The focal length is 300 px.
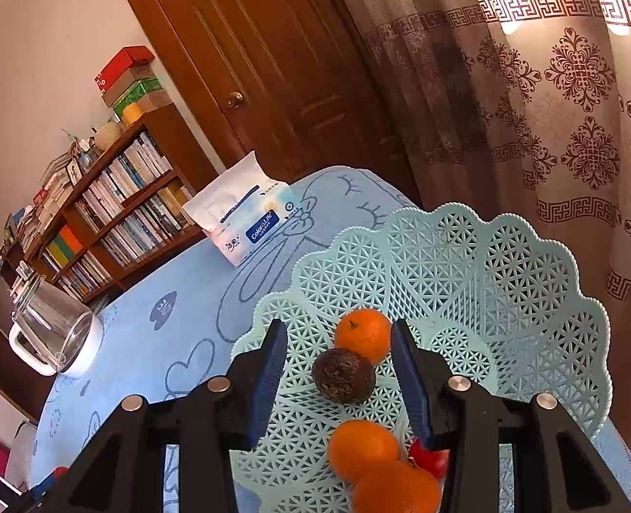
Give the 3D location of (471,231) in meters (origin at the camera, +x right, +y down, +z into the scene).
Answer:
(0.102, -0.016, 0.177)

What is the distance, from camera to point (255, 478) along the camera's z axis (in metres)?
0.13

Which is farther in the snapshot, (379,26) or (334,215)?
(379,26)

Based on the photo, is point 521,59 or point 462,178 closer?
point 521,59

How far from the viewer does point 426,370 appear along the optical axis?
83 mm

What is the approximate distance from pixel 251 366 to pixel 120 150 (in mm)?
1367

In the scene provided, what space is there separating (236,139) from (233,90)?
0.727 ft

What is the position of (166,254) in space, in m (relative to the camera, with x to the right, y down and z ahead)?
(-0.760, -0.008, 1.395)

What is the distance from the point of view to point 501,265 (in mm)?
161

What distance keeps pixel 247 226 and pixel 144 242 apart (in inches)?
49.86

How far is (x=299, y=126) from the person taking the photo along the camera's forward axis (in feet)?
3.90

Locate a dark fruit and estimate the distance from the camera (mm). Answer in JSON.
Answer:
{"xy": [343, 375], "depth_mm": 166}

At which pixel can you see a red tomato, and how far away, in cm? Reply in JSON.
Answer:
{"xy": [430, 459], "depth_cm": 11.0}

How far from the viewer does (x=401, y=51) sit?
64.7 centimetres

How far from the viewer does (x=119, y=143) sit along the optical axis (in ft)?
3.22

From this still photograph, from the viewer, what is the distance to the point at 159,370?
30.6 centimetres

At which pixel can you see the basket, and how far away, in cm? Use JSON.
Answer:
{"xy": [509, 275], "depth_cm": 15.6}

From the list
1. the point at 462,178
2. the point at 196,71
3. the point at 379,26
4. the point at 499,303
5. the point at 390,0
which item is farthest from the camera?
the point at 196,71

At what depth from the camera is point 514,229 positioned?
5.82 inches

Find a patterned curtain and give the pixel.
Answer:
(607, 128)

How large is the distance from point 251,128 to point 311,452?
1274mm
